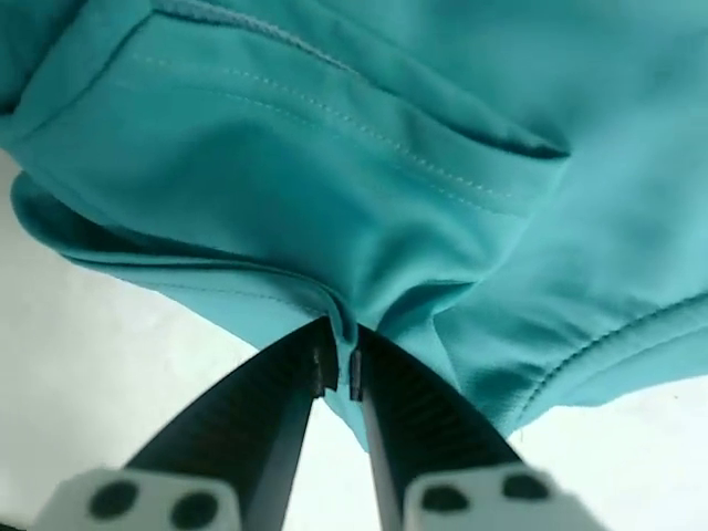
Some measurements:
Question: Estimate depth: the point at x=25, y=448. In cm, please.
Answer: 19.6 centimeters.

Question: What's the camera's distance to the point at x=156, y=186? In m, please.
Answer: 0.136 meters.

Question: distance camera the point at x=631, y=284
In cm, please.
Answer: 13.7 centimeters.

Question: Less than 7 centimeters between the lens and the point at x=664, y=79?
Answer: No.

